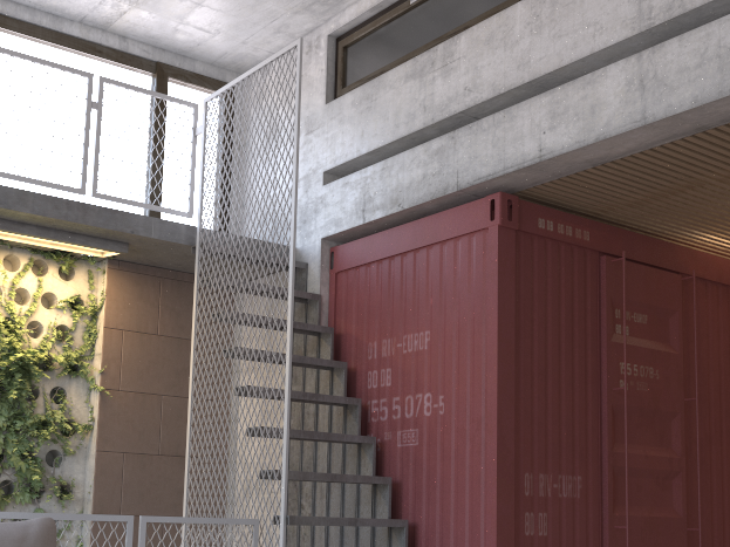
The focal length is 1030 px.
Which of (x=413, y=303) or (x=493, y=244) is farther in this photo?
(x=413, y=303)

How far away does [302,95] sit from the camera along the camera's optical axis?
8.90 meters

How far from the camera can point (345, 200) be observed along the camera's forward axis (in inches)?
321

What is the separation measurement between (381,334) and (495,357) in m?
1.25

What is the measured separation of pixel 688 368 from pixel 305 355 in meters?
2.97

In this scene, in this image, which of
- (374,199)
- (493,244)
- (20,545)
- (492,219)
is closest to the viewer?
(20,545)

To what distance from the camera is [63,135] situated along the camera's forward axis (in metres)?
8.60

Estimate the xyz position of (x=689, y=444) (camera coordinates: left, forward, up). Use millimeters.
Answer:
(-2453, 7794, -1299)

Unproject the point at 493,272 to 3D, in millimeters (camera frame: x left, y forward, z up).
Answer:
(-844, 6815, 1)

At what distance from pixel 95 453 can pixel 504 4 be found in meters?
4.56

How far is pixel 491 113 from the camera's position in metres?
7.23

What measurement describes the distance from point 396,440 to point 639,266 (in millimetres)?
2209

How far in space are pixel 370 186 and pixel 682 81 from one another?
2.74 metres

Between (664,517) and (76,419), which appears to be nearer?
(664,517)

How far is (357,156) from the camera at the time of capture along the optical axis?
26.6 feet

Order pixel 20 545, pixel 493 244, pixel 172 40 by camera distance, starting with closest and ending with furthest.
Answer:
pixel 20 545 → pixel 493 244 → pixel 172 40

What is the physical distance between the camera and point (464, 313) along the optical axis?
23.0 feet

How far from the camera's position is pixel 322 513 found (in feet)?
25.3

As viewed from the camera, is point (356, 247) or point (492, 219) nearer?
point (492, 219)

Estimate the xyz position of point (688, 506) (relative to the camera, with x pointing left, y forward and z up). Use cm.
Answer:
(-242, 767, -175)

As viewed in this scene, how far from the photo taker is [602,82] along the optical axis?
6216mm

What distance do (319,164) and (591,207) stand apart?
2.30 meters

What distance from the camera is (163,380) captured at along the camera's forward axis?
8.51m
